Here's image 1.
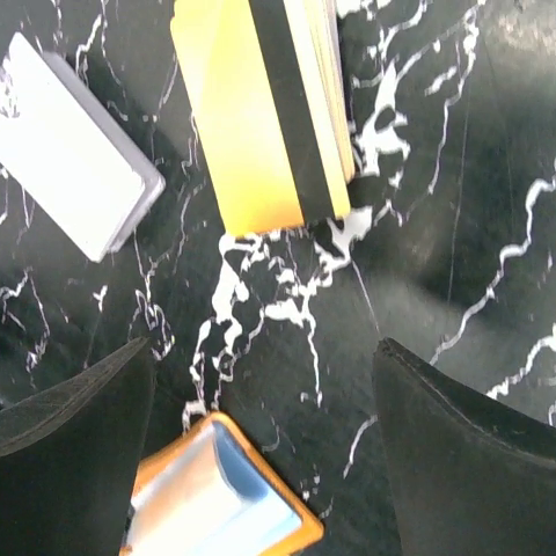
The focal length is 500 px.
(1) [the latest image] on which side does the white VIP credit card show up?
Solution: Left
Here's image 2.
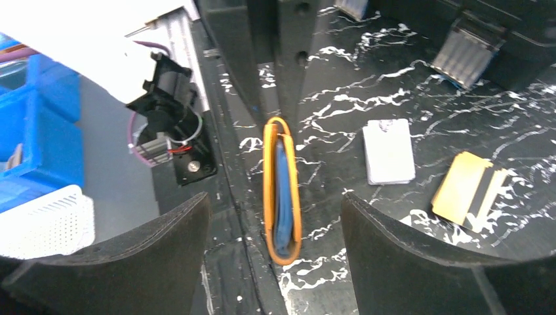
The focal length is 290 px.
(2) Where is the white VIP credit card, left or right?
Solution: Right
